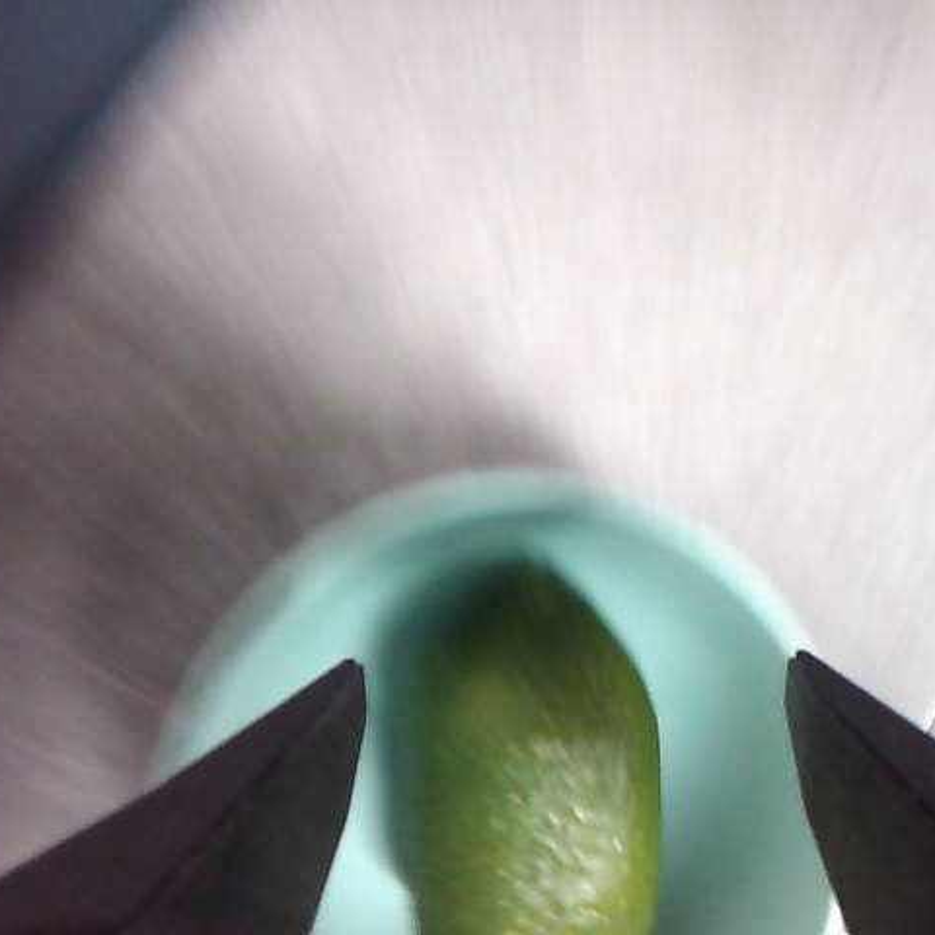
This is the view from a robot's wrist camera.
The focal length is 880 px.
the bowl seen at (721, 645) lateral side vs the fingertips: right
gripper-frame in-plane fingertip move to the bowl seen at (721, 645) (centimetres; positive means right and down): 3, 3
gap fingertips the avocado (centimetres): 4
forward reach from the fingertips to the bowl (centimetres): 5
